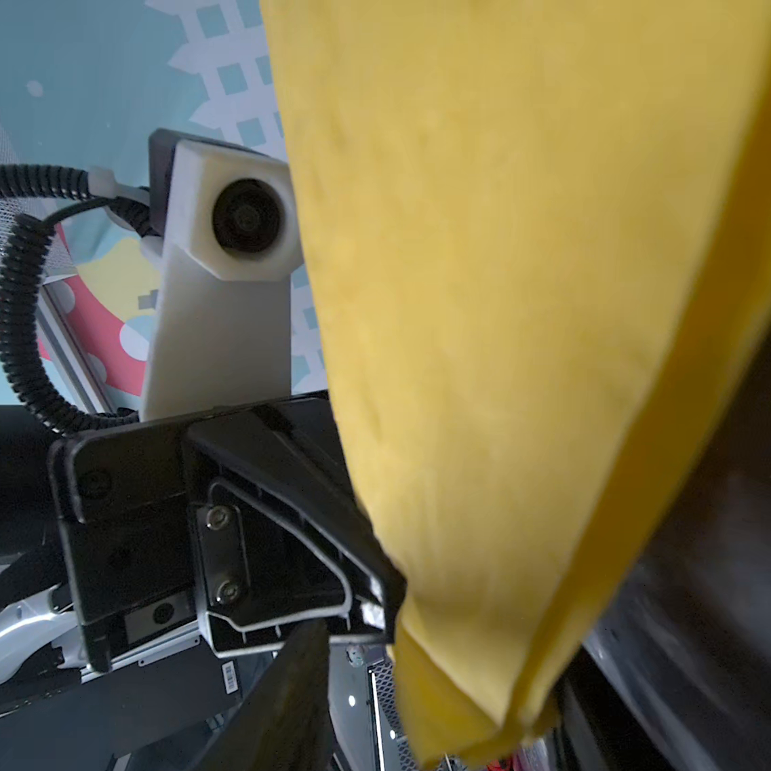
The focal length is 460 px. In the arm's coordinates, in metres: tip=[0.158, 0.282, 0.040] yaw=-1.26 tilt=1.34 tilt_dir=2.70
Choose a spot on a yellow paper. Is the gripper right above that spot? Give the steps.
Yellow paper: at (565, 171)
Where the gripper would land: (430, 649)
Gap right in the image ≈ -0.042 m, after correcting for the viewing angle (in raw pixels, the point is right of the landing spot)
Gap up in the image ≈ 0.073 m
Image right, in the arm's axes = (cos(yaw), sin(yaw)) = (cos(-1.26), sin(-1.26)) = (0.306, -0.952)
Image up, in the arm's axes = (-sin(yaw), cos(yaw)) = (0.952, 0.306)
Move = gap right · image right + gap up · image up = -0.042 · (0.306, -0.952) + 0.073 · (0.952, 0.306) = (0.057, 0.062) m
Target = tip + move = (0.158, 0.282) + (0.057, 0.062) = (0.215, 0.344) m
Distance to move = √(0.057² + 0.062²) = 0.084 m
Lined up (within 0.02 m)? 0.084 ≥ 0.02, so no
